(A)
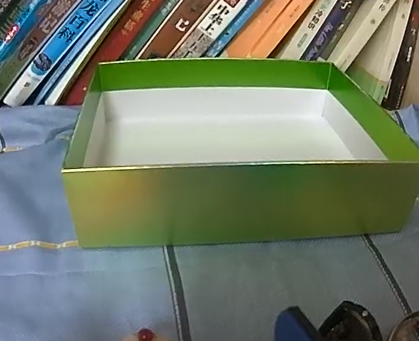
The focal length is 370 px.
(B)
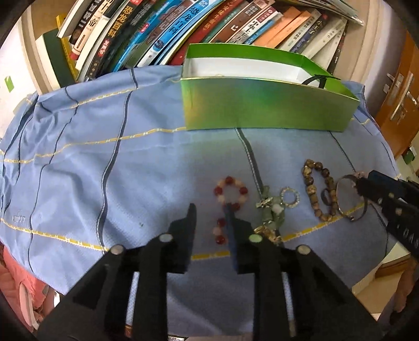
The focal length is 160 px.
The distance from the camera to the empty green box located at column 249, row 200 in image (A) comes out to 25.2 centimetres.
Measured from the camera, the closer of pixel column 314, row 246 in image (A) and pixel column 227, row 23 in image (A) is pixel column 314, row 246 in image (A).
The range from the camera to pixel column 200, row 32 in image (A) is 38.4 centimetres.
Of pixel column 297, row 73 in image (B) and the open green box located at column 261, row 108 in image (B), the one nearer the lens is the open green box located at column 261, row 108 in image (B).
